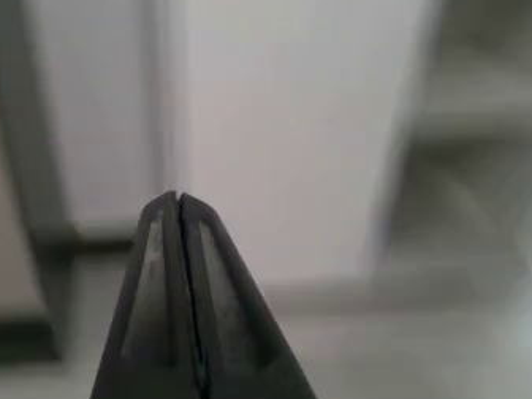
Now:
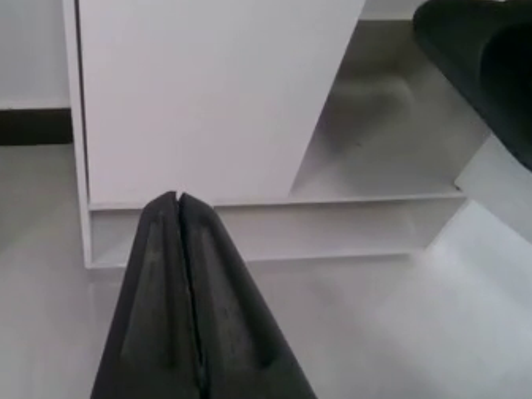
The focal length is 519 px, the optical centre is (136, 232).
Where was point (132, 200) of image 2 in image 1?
hidden
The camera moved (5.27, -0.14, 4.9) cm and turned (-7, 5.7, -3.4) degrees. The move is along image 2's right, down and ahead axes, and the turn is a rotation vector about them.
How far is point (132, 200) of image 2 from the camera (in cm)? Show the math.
In image 1: hidden, so can't triangulate
Estimated depth ≈ 62.4 cm
